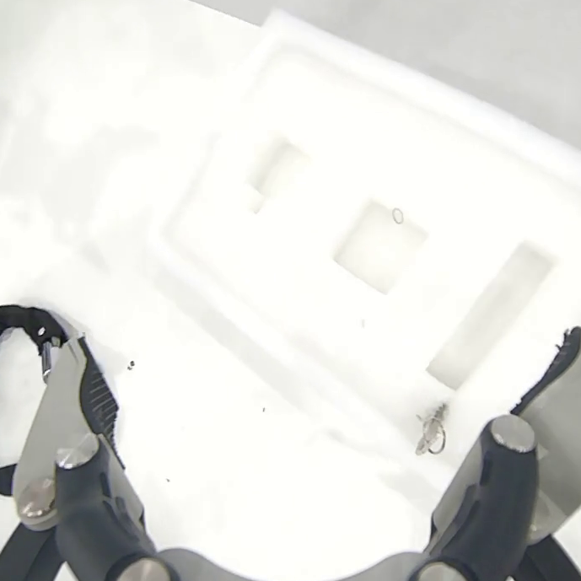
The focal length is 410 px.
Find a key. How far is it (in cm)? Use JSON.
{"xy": [433, 430], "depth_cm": 24.5}
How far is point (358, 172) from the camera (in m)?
0.27
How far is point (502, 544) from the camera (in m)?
0.07
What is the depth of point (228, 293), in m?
0.29
